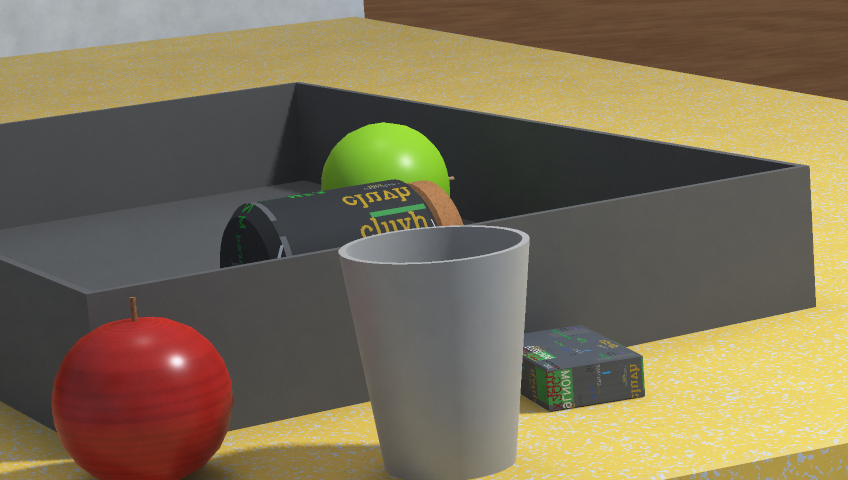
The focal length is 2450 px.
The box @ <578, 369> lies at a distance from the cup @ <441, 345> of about 13.2 cm.
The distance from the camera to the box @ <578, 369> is 111.3 cm.
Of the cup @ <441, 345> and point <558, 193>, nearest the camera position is the cup @ <441, 345>.
